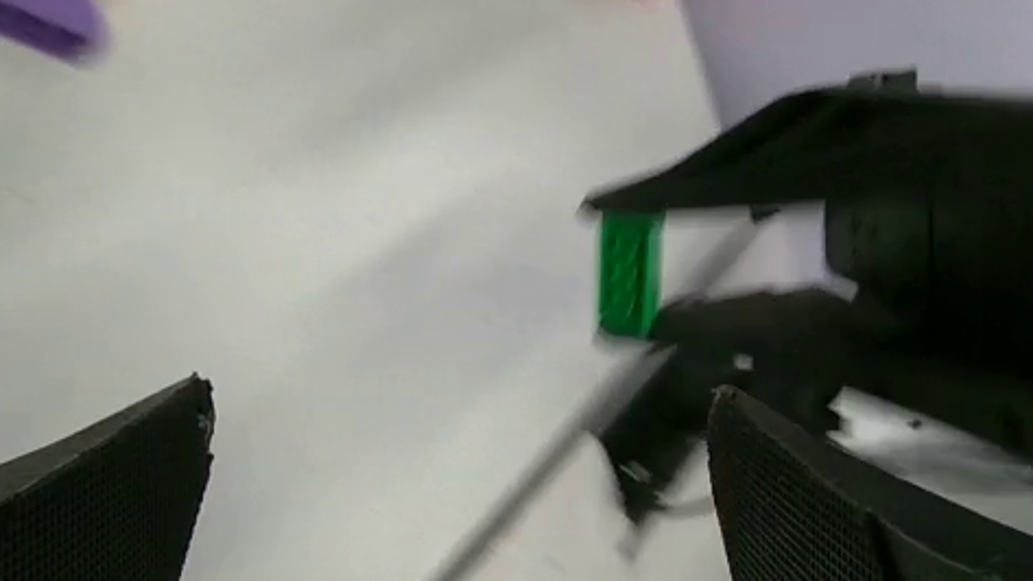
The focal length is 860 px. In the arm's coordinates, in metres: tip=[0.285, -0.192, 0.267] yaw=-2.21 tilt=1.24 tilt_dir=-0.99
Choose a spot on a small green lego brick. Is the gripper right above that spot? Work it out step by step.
Small green lego brick: pixel (632, 236)
Where the gripper would land: (8, 434)
Offset right in the image ≈ 0.098 m
Offset up in the image ≈ 0.056 m
Image right, in the arm's axes = (cos(yaw), sin(yaw)) = (cos(-2.21), sin(-2.21)) = (-0.597, -0.803)
Image up, in the arm's axes = (-sin(yaw), cos(yaw)) = (0.803, -0.597)
Move = offset right × image right + offset up × image up = 0.098 × (-0.597, -0.803) + 0.056 × (0.803, -0.597) = (-0.014, -0.112) m
New position = tip + move = (0.285, -0.192) + (-0.014, -0.112) = (0.271, -0.304) m
Distance to move = √((-0.014)² + (-0.112)²) = 0.113 m
Lined up (within 0.02 m)? 0.113 ≥ 0.02, so no
